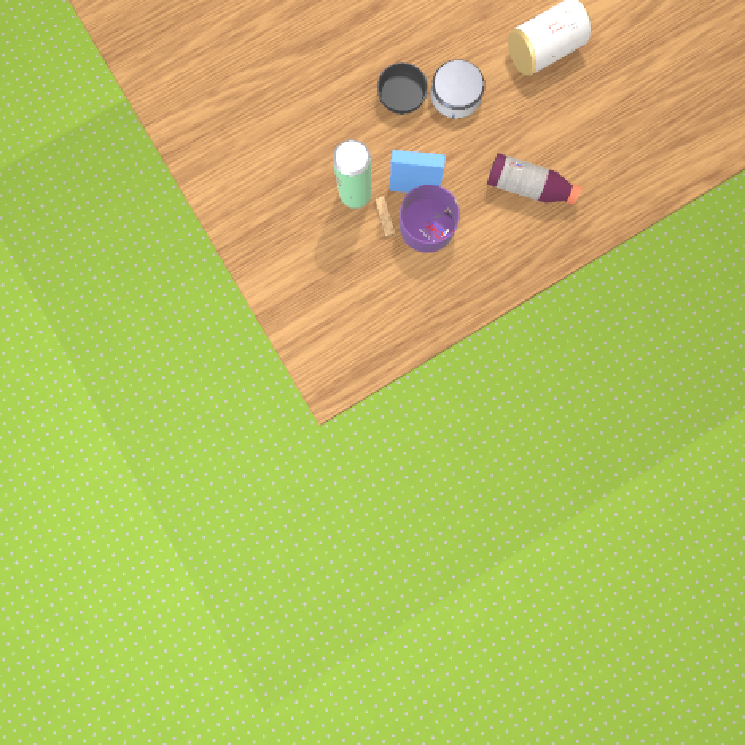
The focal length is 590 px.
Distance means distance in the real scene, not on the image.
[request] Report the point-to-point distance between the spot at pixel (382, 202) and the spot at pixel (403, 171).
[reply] around 80 mm
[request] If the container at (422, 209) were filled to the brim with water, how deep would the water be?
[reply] around 49 mm
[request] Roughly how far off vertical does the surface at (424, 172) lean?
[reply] around 1 degree
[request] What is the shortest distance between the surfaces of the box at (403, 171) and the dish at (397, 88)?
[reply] around 103 mm
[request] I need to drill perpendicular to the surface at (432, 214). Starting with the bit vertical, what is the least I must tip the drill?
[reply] around 0 degrees
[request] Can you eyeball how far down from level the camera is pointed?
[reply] around 85 degrees
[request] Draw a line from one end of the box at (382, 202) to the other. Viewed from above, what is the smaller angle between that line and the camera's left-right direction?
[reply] around 74 degrees
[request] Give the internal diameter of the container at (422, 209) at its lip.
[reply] around 88 mm
